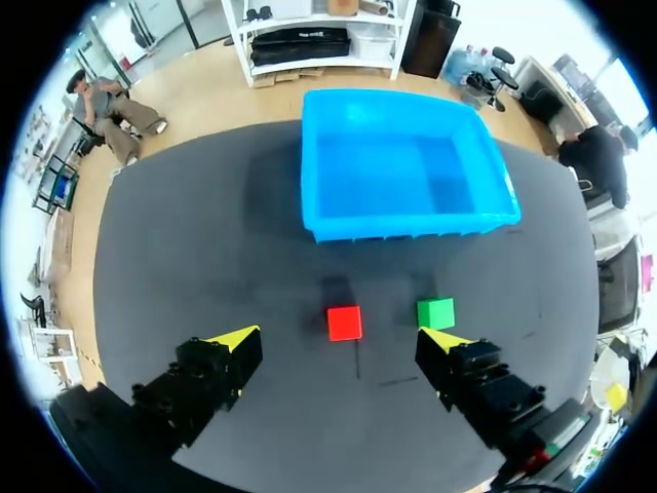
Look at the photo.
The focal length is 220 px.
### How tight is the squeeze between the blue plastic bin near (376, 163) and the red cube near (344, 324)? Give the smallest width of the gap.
6.0cm

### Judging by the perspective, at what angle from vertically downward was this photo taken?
14 deg

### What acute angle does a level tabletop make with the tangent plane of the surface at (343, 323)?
1 deg

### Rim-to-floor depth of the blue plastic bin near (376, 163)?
6.9cm

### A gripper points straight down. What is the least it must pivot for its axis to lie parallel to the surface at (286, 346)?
90 deg

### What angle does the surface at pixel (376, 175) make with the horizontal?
2 deg

